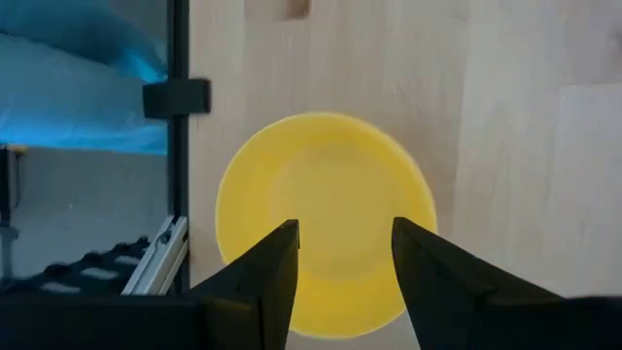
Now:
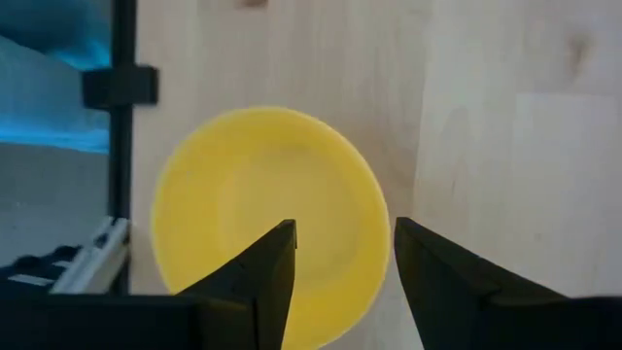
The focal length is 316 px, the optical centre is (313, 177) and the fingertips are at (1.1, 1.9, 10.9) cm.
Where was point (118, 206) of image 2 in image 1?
[178, 205]
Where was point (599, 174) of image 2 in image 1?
out of view
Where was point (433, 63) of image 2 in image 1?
[473, 61]
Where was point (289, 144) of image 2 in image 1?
[332, 144]
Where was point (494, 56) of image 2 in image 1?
[535, 52]
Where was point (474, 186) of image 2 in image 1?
[517, 181]
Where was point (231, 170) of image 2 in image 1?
[279, 170]
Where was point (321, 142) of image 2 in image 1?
[365, 141]
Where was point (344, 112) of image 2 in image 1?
[384, 111]
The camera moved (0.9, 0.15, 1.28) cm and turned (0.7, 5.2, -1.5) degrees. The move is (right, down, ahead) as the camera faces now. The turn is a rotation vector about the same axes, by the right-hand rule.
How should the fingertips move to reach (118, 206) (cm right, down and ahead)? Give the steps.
Match in image 1: (178, 205)
Lens distortion: small
With the camera's turn undone = (178, 205) rotated by (-0.7, -5.2, 1.5) degrees = (142, 206)
Shift in x = 142 - 118 = 24 px
Pixels from centre = 142 - 313 = -171 px
Depth = (focal length * move right - pixels from centre * move ahead) / shift = (316 * 0.9 - (-171) * 1.28) / 24 = (284.4 - (-218.88)) / 24 = 503.28 / 24 = 21.0 cm
Right of the camera = (x - centre x) * depth / focal length = (118 - 313) * 21.0 / 316 = -13.0 cm
Down from the camera = (y - centre y) * depth / focal length = (206 - 177) * 21.0 / 316 = 1.9 cm
From the fingertips = (right, down, depth) - fingertips = (-13.0, 1.9, 21.0) - (1.1, 1.9, 10.9) = (-14.1, 0.0, 10.1) cm
Between the fingers? no
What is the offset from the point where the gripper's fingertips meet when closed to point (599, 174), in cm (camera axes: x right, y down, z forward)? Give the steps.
Match in image 1: out of view, so can't triangulate
Estimated depth ≈ 15.6 cm
Right of the camera ≈ 14.3 cm
Down from the camera ≈ -0.2 cm
From the fingertips = (right, down, depth) - fingertips = (14.3, -0.2, 15.6) - (1.1, 1.9, 10.9) = (13.2, -2.1, 4.7) cm
Between the fingers? no
